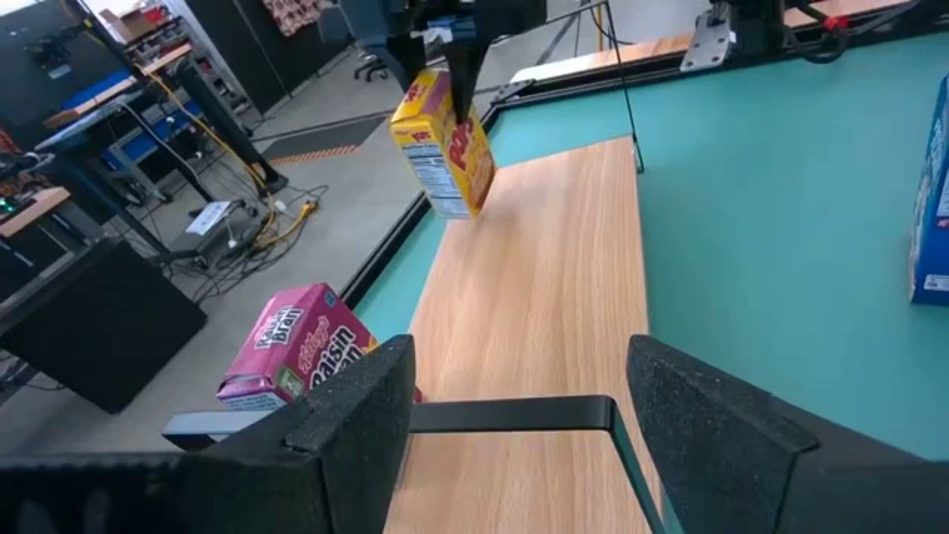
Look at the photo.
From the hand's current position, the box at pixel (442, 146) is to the left.
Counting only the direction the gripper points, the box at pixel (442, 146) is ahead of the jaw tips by 32 cm.
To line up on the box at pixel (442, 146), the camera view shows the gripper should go up.
